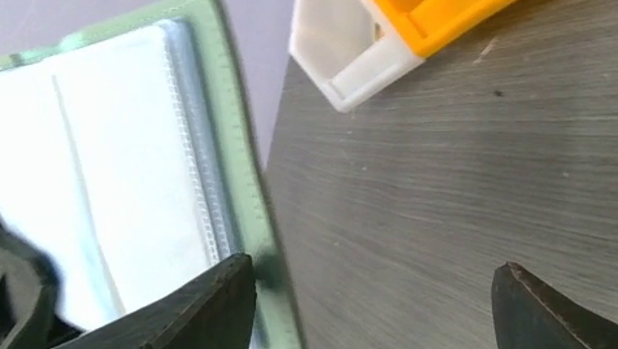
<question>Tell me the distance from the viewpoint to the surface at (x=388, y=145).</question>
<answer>approx. 438 millimeters</answer>
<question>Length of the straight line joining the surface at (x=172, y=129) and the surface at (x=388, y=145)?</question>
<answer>approx. 307 millimeters</answer>
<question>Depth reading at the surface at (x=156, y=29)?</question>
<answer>approx. 141 millimeters</answer>
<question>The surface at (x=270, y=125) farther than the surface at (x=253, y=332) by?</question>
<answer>approx. 608 millimeters</answer>
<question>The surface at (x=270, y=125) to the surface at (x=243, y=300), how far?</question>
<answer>approx. 633 millimeters</answer>
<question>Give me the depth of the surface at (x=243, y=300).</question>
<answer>approx. 137 millimeters</answer>
